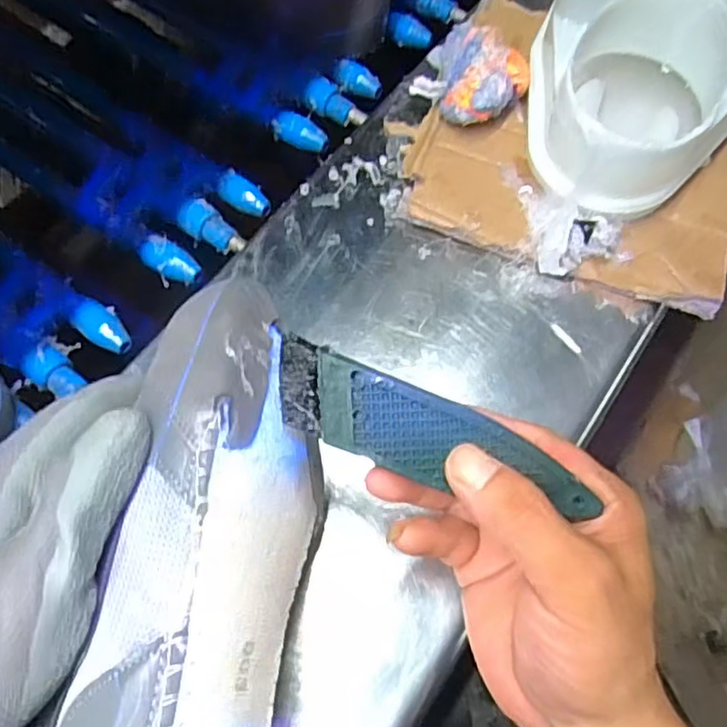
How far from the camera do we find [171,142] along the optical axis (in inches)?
18.57

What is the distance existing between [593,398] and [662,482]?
75.6cm

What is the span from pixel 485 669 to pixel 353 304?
8.07 inches

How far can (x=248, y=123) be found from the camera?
19.00 inches

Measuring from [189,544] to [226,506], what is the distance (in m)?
0.018

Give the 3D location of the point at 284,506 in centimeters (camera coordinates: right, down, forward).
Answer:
(-3.2, 5.9, 26.2)

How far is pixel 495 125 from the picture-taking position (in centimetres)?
42.9

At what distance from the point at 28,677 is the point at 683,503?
100.5cm

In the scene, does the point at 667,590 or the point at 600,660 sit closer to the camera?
the point at 600,660

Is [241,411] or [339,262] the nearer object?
[241,411]

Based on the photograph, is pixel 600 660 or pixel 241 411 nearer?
pixel 600 660

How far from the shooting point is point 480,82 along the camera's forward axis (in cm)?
39.5

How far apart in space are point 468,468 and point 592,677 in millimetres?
79

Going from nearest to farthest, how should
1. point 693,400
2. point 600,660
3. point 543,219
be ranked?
point 600,660
point 543,219
point 693,400

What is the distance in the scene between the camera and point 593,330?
1.219 feet

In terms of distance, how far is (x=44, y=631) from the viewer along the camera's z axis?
0.199 metres

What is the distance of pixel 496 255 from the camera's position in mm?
391

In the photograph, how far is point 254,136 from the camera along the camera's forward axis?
479 millimetres

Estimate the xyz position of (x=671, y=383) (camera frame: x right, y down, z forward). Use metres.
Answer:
(0.557, 0.036, 1.151)

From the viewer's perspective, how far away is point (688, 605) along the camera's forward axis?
1018 millimetres

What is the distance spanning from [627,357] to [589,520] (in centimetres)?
16.3

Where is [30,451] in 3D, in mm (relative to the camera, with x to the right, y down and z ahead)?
(-118, 31, 226)

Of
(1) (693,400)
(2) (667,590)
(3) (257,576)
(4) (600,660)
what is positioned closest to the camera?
(4) (600,660)
